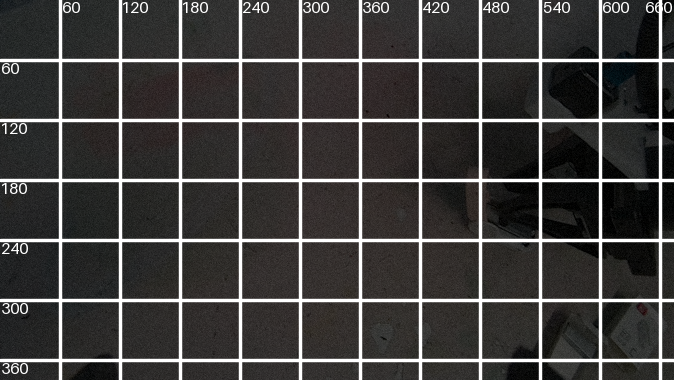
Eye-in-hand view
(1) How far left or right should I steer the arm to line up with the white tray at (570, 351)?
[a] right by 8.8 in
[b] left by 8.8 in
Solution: a
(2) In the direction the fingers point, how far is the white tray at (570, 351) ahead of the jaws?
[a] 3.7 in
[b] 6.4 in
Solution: b
